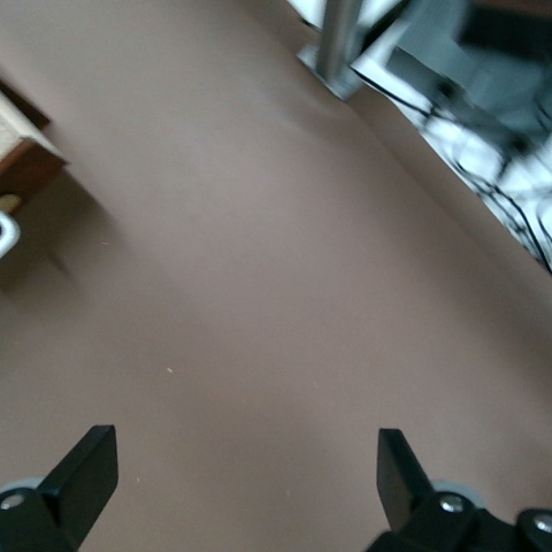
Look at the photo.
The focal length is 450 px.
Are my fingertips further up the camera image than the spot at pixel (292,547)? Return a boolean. True
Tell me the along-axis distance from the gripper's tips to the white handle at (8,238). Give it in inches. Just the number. 11.6
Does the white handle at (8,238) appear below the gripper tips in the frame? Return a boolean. False
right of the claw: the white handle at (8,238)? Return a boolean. False
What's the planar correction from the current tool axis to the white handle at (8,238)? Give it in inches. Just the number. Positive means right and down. -10.3, -2.6
